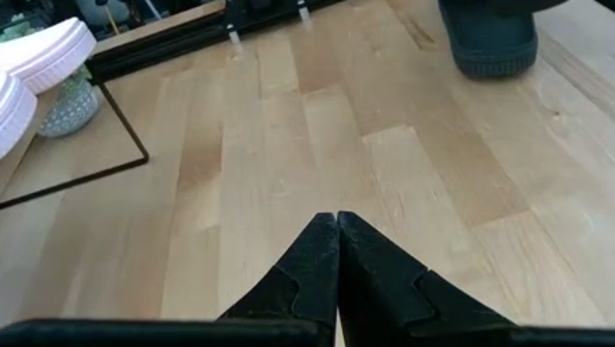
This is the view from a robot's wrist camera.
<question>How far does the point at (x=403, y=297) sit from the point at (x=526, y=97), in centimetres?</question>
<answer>Straight line: 38.7 centimetres.</answer>
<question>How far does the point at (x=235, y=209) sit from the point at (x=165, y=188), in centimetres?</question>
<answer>Straight line: 9.5 centimetres.</answer>
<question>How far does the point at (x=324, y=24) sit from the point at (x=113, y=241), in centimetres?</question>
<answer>Straight line: 38.2 centimetres.</answer>
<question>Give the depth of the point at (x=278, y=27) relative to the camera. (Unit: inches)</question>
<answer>About 25.1 inches from the camera.</answer>
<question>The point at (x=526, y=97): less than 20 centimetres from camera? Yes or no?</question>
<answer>No</answer>
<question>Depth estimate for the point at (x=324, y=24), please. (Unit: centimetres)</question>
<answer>It's 60.4 centimetres away.</answer>
